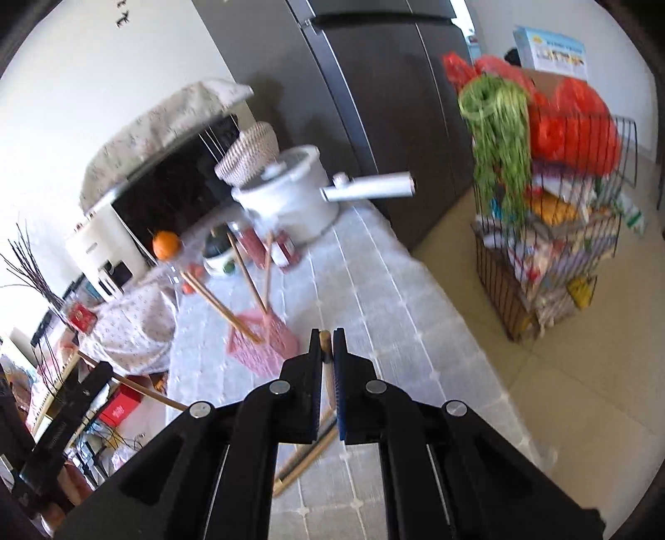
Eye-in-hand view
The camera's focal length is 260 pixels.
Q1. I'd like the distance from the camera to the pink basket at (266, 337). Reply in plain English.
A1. Approximately 342 millimeters.

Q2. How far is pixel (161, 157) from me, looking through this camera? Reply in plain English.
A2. I'd estimate 568 millimeters.

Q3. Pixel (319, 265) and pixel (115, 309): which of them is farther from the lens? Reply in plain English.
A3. Pixel (115, 309) is farther.

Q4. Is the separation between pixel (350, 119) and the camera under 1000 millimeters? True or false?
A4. true

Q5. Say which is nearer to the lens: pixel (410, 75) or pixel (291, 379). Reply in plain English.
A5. Closer: pixel (291, 379)

